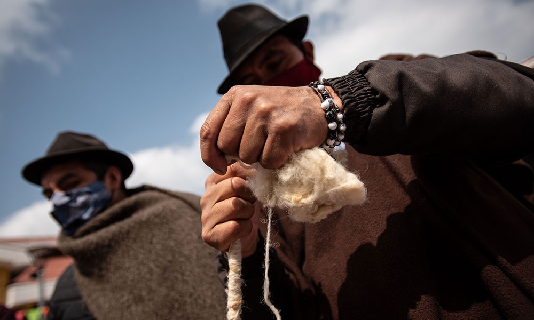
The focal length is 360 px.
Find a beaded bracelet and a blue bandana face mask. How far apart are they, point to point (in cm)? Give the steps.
Beaded bracelet: at (330, 116), depth: about 37.1 cm
Blue bandana face mask: at (79, 205), depth: about 91.3 cm
Difference in the image plane: about 56.7 cm
Depth difference = 91.3 - 37.1 = 54.2 cm
Straight-line distance = sqrt(difference in the image plane^2 + depth difference^2) = sqrt(56.7^2 + 54.2^2) = 78.4 cm
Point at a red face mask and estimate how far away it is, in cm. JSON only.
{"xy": [297, 74], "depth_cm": 71.3}
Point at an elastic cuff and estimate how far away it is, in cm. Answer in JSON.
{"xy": [354, 103], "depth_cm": 37.1}
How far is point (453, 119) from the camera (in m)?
0.38
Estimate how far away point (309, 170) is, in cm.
35.4
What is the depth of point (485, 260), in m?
0.41
